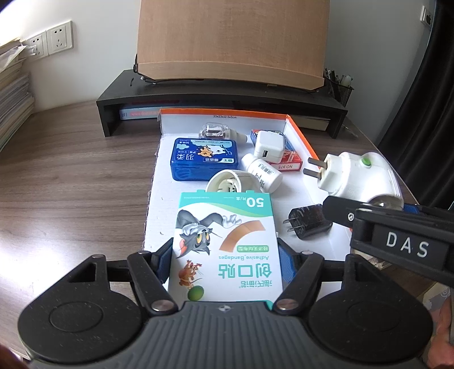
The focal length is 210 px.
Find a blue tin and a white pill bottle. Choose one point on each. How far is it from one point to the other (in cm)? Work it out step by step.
Blue tin: pixel (203, 159), depth ≈ 26.9 cm
White pill bottle: pixel (262, 172), depth ≈ 26.9 cm
Gap in the image plane ≈ 7.8 cm
Depth gap = 26.9 - 26.9 = 0.0 cm
Straight-line distance = √(gap in the image plane² + depth gap²) = √(7.8² + 0.0²) = 7.8 cm
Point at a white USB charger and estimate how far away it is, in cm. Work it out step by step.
Position in the image: (268, 146)
Opposite edges: (254, 144), (284, 149)
Apparent span = √((284 - 254)² + (149 - 144)²) = 30 px
Actual span ≈ 4.2 cm
Depth = focal length · actual span / apparent span = 210 · 4.2 / 30 = 29.4 cm
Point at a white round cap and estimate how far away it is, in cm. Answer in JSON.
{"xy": [230, 184], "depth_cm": 22.0}
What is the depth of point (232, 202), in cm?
14.9
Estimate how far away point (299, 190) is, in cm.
29.7
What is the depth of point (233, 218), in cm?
14.0
